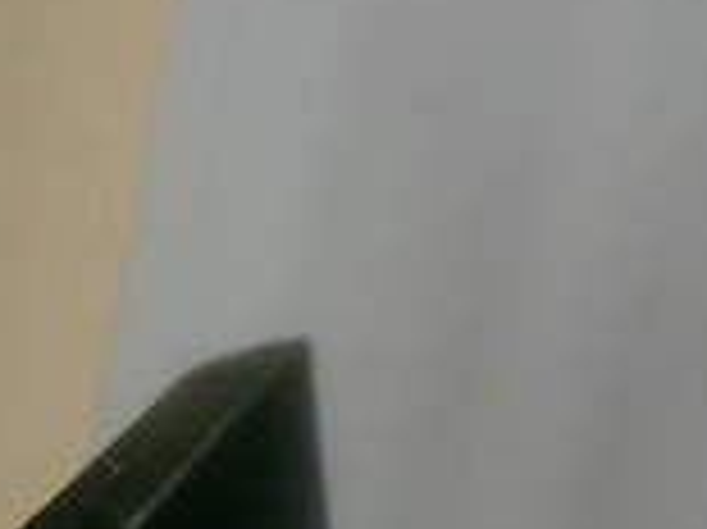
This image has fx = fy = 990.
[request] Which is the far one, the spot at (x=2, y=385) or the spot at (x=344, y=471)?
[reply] the spot at (x=2, y=385)
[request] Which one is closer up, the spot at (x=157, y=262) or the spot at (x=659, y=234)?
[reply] the spot at (x=659, y=234)
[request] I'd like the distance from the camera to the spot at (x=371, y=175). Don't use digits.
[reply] thirty-two centimetres
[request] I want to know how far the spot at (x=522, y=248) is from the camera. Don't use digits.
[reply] thirty centimetres
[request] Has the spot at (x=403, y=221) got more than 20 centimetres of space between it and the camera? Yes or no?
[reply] yes
